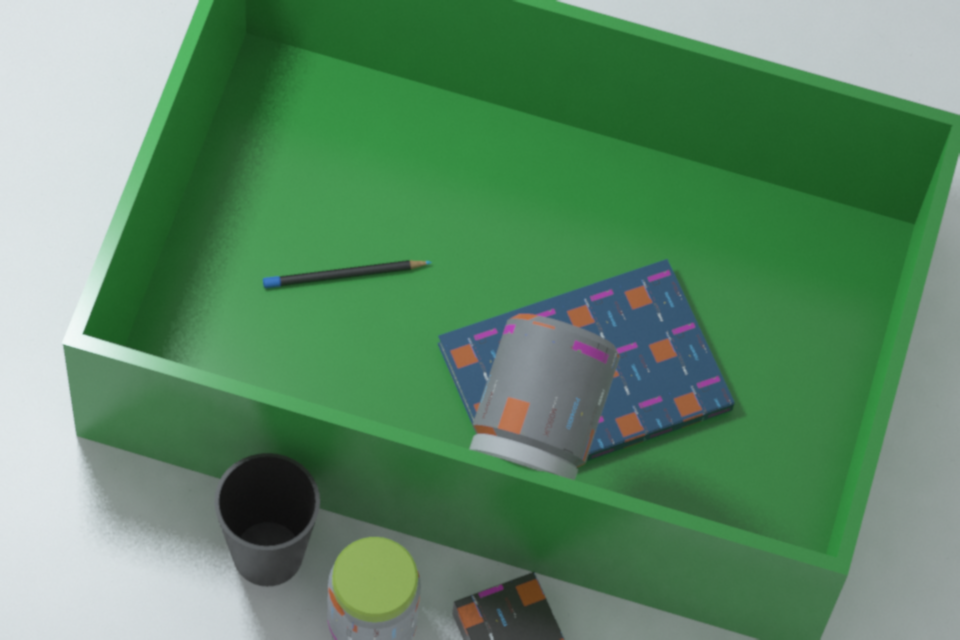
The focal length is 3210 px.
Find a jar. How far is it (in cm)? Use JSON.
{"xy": [544, 395], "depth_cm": 234.7}
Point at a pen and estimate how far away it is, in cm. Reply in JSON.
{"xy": [342, 273], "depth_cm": 258.6}
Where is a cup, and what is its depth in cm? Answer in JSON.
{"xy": [267, 516], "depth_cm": 248.8}
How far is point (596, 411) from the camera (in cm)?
237.1
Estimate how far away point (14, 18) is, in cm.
268.5
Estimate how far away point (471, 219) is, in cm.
262.2
